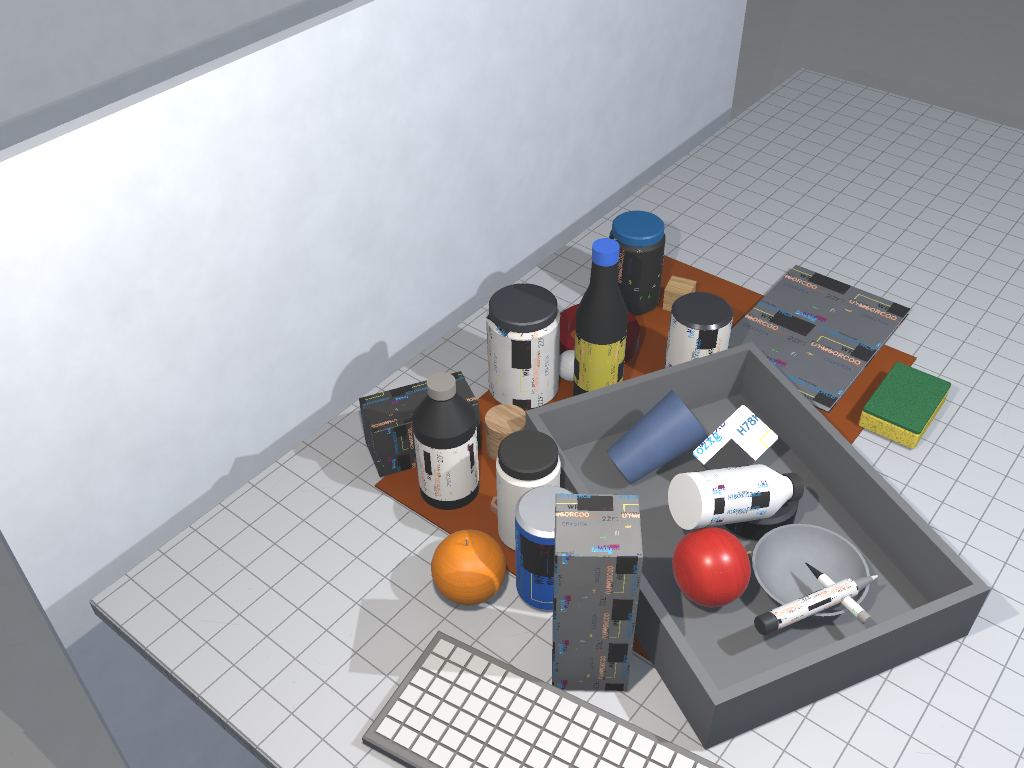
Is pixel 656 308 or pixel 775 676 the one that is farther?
pixel 656 308

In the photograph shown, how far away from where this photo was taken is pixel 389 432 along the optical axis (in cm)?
111.6

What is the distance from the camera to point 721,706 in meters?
0.858

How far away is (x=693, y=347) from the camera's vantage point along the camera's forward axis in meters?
1.203

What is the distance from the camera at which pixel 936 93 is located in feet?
11.937

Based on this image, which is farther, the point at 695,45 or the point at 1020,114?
the point at 1020,114

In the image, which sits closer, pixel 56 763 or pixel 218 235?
pixel 218 235

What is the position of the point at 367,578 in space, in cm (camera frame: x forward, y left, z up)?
(105.3, 15.2, -20.5)

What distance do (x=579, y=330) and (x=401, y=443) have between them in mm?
242

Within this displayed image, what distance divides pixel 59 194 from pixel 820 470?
854mm

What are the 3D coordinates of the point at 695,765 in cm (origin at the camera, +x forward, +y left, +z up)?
(87.9, -16.1, -33.5)

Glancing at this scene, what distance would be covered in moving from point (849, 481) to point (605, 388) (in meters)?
0.285

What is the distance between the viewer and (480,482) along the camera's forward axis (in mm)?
1149

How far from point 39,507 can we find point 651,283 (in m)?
0.796

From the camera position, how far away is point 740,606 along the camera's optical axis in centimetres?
101.3

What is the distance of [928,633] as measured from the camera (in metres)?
0.944

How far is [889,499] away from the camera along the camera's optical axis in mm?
1027
